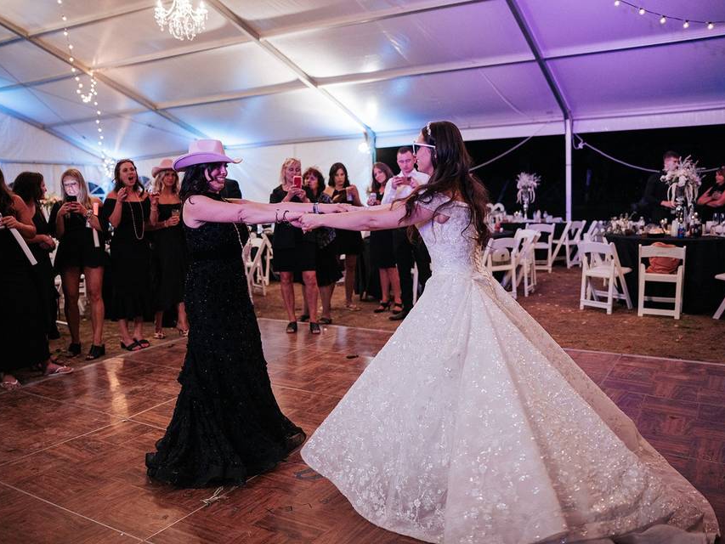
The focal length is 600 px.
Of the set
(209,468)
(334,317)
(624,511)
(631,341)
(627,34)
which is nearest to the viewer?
(624,511)

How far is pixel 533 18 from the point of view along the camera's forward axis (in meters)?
8.14

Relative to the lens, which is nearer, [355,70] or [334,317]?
[334,317]

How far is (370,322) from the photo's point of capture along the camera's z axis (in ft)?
21.2

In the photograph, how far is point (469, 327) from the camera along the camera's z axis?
237 cm

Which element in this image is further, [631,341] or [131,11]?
[131,11]

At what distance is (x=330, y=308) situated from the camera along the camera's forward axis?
6828 mm

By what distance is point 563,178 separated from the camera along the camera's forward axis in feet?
41.1

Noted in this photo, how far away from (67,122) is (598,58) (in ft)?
37.5

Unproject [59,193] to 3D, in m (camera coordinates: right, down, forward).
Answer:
(-7.26, -1.89, 14.27)

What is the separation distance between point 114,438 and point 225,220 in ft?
5.27

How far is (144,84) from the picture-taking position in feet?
38.6

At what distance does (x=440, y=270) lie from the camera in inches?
102

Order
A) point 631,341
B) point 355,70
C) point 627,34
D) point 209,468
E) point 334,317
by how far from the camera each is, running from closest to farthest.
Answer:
point 209,468, point 631,341, point 334,317, point 627,34, point 355,70

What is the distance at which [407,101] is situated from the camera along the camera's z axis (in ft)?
36.7

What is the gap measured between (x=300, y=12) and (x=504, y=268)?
4804 mm

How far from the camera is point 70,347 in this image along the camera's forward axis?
215 inches

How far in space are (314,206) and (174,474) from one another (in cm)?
143

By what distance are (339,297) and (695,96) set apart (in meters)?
6.69

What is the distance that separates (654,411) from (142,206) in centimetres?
433

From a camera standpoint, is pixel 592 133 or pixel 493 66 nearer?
pixel 493 66

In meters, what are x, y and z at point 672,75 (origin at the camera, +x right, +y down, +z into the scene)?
(4.71, -2.99, 9.14)

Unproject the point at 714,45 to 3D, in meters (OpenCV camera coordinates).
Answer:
(4.84, -3.12, 8.29)
